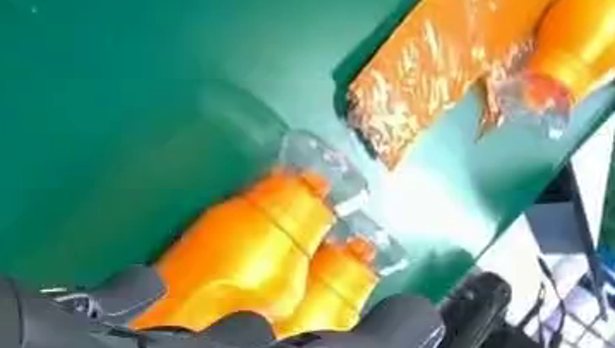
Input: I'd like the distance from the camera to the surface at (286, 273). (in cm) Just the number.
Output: 40.9
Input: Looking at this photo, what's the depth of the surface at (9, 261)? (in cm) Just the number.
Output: 34.8
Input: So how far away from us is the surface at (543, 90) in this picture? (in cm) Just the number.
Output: 57.8
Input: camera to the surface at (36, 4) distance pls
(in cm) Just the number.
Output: 27.9
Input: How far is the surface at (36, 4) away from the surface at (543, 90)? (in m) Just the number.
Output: 0.413
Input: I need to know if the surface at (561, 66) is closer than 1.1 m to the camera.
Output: yes
